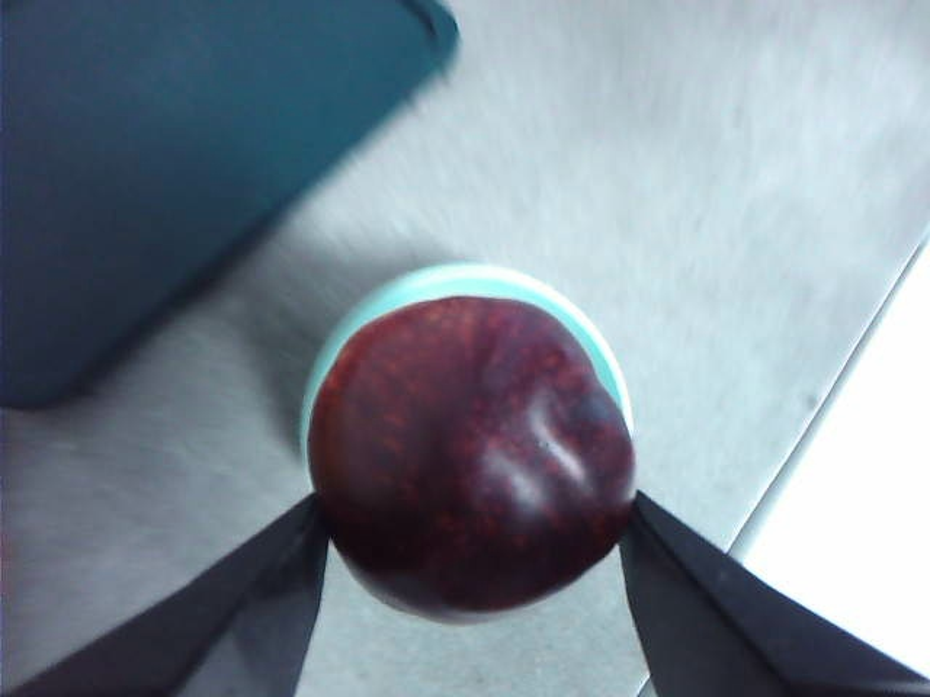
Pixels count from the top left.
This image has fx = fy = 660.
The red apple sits 10.0 centimetres from the camera.
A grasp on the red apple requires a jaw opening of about 5.3 centimetres.
